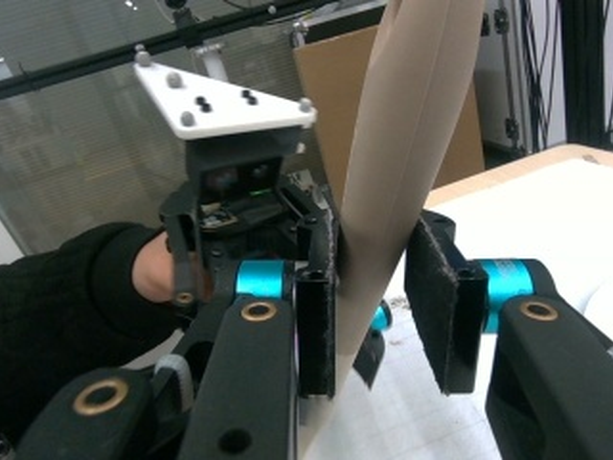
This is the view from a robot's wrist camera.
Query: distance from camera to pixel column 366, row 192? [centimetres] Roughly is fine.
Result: I'd estimate 9 centimetres.
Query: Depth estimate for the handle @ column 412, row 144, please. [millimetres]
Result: It's roughly 83 millimetres from the lens.
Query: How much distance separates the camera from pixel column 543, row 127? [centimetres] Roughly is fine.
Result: Roughly 125 centimetres.
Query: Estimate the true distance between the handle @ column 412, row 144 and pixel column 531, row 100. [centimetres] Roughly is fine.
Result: Roughly 138 centimetres.
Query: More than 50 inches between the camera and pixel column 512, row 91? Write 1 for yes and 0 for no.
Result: 1
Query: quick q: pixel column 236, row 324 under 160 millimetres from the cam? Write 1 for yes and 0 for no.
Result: 1
